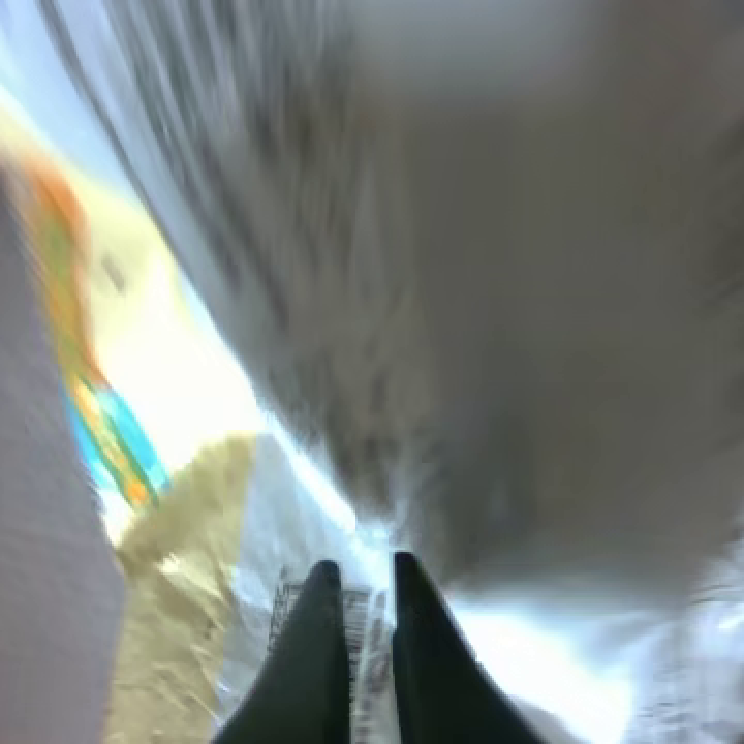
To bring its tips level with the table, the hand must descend 3.8 centimetres.
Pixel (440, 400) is 0.0 centimetres above the table.
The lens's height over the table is 10.7 centimetres.
